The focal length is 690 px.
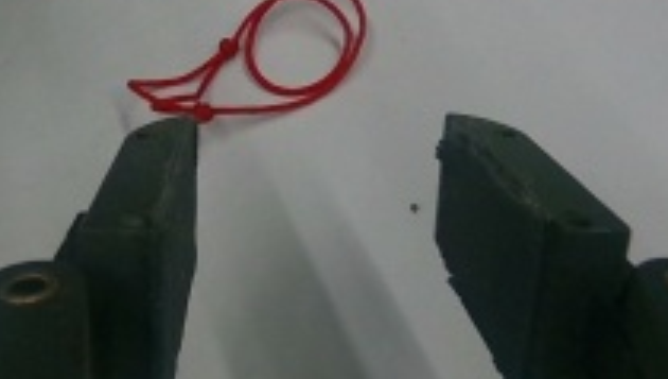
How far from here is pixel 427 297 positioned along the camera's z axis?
0.420ft

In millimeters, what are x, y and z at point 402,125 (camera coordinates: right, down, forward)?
(14, -13, 145)

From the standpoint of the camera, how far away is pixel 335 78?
0.150 metres

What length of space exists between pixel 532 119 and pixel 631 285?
0.266 ft

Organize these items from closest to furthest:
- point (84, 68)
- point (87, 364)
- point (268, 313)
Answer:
point (87, 364)
point (268, 313)
point (84, 68)

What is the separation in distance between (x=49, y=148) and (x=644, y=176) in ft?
0.392

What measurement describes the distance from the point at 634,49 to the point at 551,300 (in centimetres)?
10.5

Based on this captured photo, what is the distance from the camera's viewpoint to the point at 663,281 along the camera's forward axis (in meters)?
0.070

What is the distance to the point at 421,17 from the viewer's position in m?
0.160

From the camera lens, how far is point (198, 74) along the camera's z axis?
14.9cm

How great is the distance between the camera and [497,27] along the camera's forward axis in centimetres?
15.9

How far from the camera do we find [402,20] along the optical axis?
15.9cm

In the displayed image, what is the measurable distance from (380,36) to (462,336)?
6.9 centimetres

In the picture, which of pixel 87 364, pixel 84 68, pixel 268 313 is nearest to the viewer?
pixel 87 364

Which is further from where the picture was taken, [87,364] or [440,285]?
[440,285]

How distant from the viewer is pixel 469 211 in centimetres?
8.5

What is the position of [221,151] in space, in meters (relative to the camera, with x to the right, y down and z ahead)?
(-0.023, -0.008, 0.141)

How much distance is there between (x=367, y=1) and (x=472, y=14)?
24 mm

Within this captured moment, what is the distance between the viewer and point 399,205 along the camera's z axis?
0.136 meters

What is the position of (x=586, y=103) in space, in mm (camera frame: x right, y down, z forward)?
(52, -18, 150)

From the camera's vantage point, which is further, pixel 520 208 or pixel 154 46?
pixel 154 46

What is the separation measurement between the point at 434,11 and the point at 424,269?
64 mm

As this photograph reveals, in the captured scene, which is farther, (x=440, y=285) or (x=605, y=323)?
(x=440, y=285)
